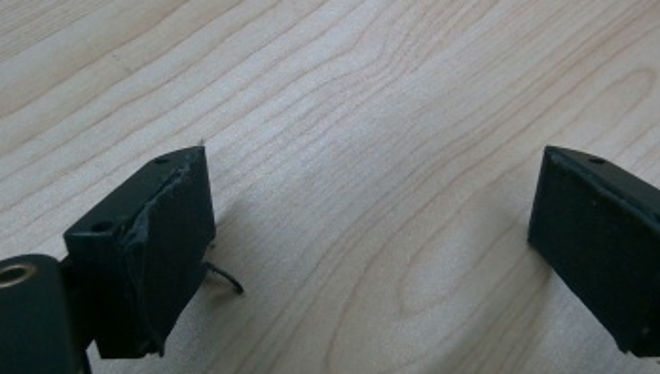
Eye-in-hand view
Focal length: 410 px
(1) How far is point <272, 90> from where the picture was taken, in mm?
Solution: Roughly 119 mm.
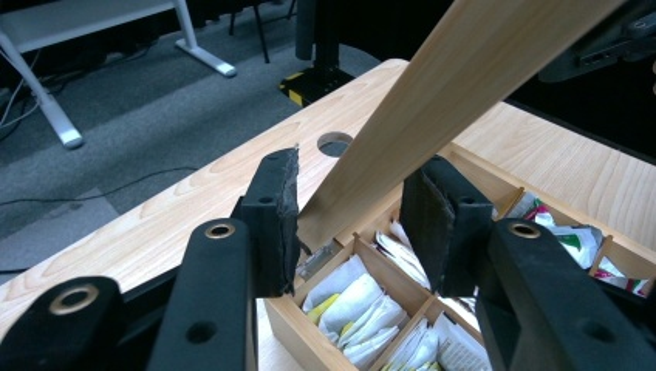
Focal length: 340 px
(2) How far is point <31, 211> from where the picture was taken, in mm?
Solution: Roughly 1162 mm.
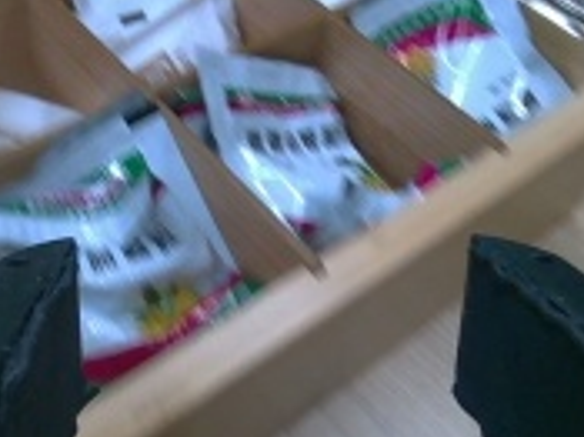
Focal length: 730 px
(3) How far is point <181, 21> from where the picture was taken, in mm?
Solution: Roughly 245 mm.
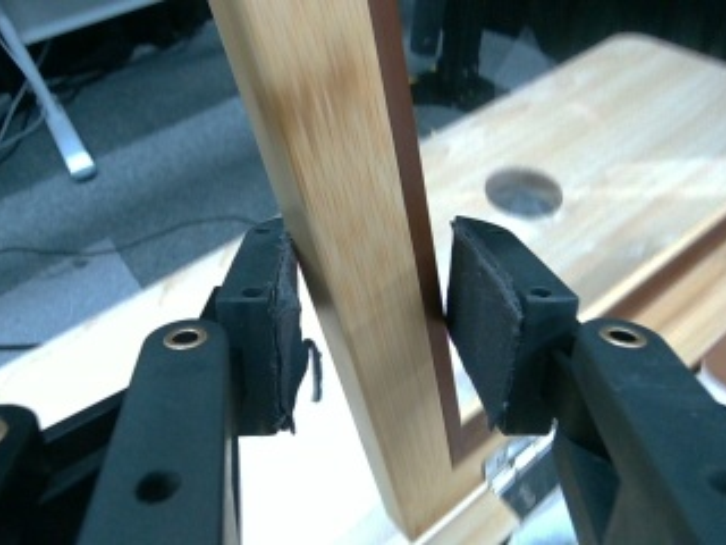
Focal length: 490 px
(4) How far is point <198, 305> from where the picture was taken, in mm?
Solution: Roughly 277 mm.
